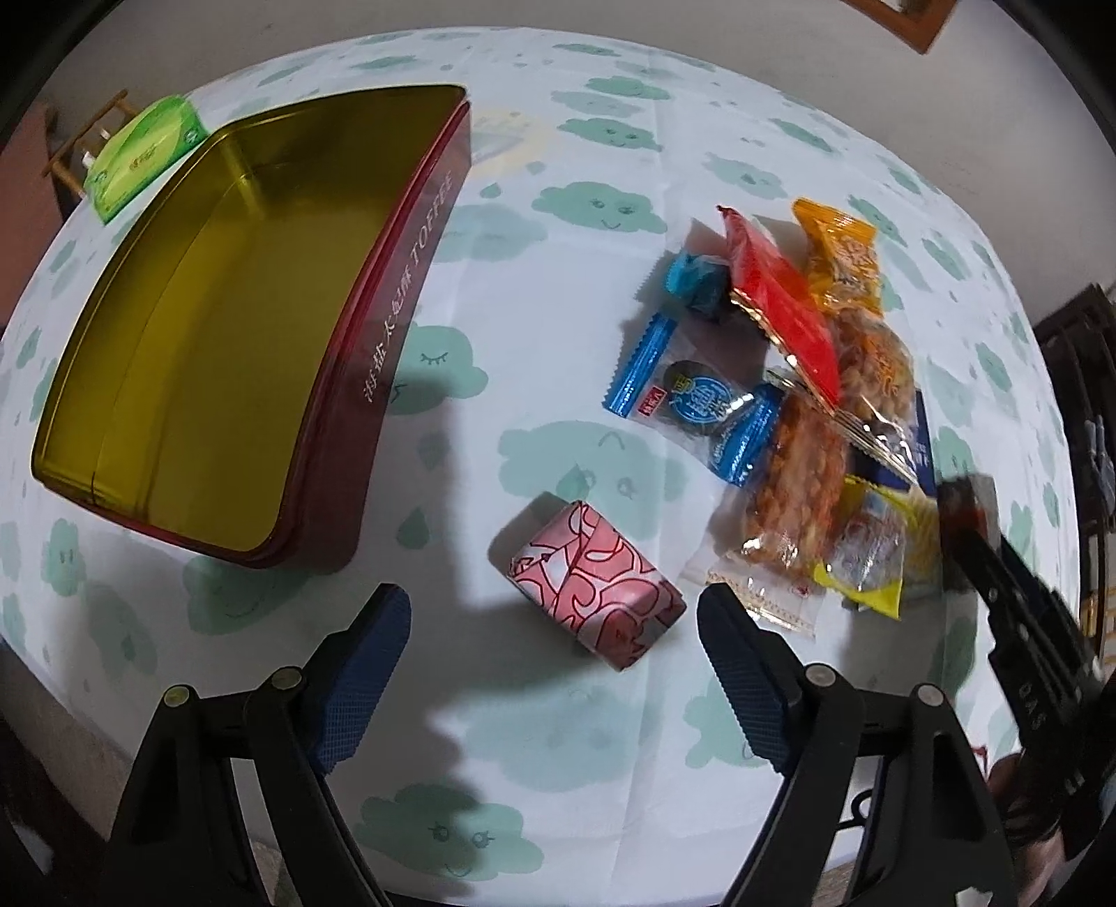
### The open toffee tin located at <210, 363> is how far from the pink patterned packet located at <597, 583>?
Close to 198mm.

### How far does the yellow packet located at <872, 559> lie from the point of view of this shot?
125mm, roughly.

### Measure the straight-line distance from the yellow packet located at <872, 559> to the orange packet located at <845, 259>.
About 164mm apart.

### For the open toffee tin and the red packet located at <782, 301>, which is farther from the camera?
Looks like the open toffee tin.

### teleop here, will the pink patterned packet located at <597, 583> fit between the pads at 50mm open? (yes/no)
Yes

